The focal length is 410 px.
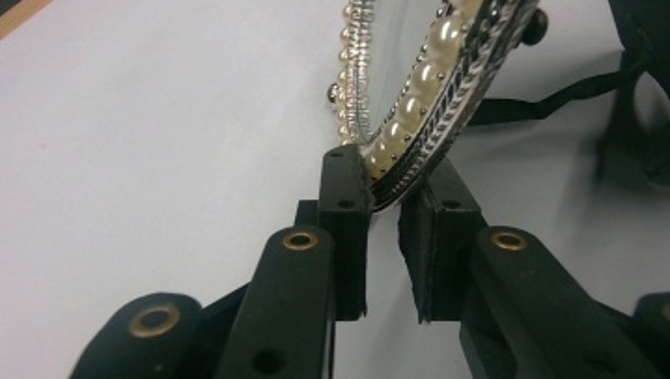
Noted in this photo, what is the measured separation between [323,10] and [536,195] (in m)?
0.154

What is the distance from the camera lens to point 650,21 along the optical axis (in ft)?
0.375

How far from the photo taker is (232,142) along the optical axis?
0.597ft

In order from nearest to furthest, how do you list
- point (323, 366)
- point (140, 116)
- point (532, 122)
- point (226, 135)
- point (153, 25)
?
point (323, 366)
point (532, 122)
point (226, 135)
point (140, 116)
point (153, 25)

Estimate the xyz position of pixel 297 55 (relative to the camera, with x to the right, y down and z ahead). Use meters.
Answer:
(-0.019, -0.068, 0.207)

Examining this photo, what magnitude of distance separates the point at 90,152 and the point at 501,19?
0.201 m

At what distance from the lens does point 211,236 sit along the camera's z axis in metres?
0.156

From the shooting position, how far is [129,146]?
197mm

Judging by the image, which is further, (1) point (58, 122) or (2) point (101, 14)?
(2) point (101, 14)

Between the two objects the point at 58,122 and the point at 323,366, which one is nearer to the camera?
the point at 323,366

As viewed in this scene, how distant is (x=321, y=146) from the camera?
168mm

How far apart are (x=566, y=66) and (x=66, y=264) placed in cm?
21.6

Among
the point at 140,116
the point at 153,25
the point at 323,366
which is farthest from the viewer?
the point at 153,25

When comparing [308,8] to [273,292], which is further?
[308,8]

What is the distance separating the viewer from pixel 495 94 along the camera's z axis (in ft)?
0.528

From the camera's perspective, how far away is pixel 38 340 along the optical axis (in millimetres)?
149

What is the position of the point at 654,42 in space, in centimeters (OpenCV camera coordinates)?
(9.5, -4.4, 11.5)

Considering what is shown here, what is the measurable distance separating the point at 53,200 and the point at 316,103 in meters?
0.127

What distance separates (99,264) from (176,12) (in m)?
0.173

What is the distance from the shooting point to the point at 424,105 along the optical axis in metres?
0.077

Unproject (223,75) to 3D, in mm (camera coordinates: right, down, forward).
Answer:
(-57, -58, 211)

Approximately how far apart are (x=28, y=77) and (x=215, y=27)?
0.121m

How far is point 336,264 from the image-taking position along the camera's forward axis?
0.085 meters
